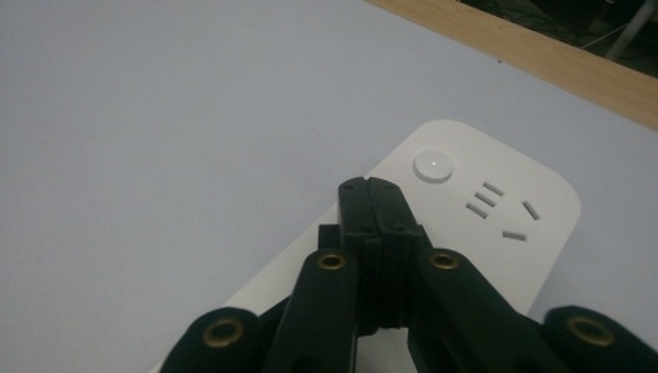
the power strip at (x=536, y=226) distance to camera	11.5 cm
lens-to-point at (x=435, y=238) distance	11.2 cm
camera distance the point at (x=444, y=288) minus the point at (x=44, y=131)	-12.3 cm
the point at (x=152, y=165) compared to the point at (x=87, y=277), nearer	The point at (x=87, y=277)
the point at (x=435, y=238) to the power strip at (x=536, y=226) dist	3.6 cm
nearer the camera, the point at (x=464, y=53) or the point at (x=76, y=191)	The point at (x=76, y=191)
